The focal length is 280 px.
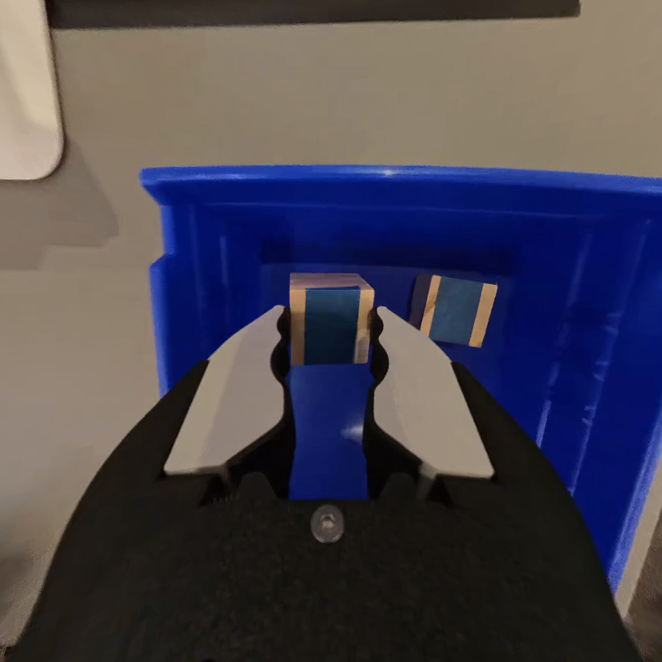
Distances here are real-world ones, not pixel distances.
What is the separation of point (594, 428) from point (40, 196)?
38.5 centimetres

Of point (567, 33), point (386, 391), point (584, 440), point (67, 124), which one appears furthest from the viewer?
point (67, 124)

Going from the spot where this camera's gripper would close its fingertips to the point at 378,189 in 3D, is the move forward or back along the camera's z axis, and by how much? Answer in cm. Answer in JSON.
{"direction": "back", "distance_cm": 3.6}

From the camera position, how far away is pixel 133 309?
22.3cm

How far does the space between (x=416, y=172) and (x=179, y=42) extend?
0.676ft

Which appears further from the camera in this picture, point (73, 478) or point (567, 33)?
point (73, 478)

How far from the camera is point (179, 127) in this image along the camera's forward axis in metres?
0.194

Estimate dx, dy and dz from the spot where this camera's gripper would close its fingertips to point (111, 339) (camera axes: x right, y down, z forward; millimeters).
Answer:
(-180, 16, 85)

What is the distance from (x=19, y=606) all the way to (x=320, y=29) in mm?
600

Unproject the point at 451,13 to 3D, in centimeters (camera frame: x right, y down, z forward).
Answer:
(7.4, -19.5, 17.1)

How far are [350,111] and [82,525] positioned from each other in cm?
23.4

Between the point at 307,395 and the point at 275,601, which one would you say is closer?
the point at 275,601

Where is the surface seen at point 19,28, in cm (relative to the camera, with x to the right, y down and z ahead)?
(-20.5, -19.9, 18.3)

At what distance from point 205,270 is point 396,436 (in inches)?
4.75

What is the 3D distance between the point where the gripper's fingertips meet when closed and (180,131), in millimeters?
174

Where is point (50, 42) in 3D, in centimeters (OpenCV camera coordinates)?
(-18.8, -19.3, 18.6)

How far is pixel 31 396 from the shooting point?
0.244 m

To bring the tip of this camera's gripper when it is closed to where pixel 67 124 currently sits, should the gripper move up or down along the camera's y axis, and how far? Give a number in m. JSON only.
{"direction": "up", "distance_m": 0.137}

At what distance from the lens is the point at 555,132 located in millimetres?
180

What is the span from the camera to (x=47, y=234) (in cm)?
21.5

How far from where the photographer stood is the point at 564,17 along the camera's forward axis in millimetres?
167

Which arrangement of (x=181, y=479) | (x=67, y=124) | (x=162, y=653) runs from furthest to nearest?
(x=67, y=124), (x=181, y=479), (x=162, y=653)

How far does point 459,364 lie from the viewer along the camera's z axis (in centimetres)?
9.2

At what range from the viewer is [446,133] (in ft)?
0.605

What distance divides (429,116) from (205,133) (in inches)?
6.01

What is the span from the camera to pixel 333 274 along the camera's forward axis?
154 mm

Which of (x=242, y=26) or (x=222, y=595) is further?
(x=242, y=26)
